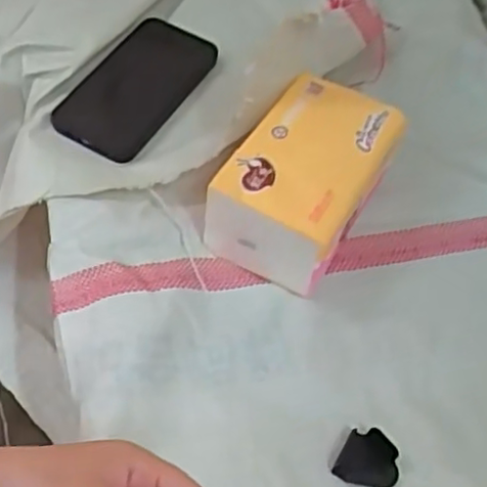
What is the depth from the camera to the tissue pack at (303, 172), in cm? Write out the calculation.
Edges: (349, 88), (244, 268)
True span across the line of sight ≈ 15.6 cm
Apparent span = √((349 - 244)² + (268 - 88)²) = 208 px
Focal length ≈ 660 px
Distance = focal length · true span / apparent span = 660 · 15.6 / 208 = 49.5 cm
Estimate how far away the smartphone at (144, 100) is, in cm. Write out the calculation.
Edges: (187, 31), (81, 145)
True span across the line of sight ≈ 13.6 cm
Apparent span = √((187 - 81)² + (145 - 31)²) = 156 px
Distance = focal length · true span / apparent span = 660 · 13.6 / 156 = 57.5 cm
